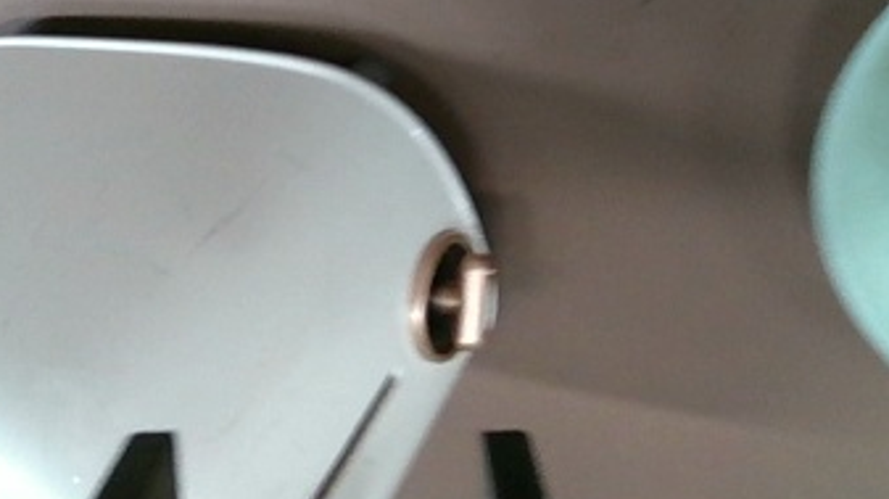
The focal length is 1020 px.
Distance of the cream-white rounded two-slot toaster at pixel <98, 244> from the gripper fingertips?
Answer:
13.5 cm
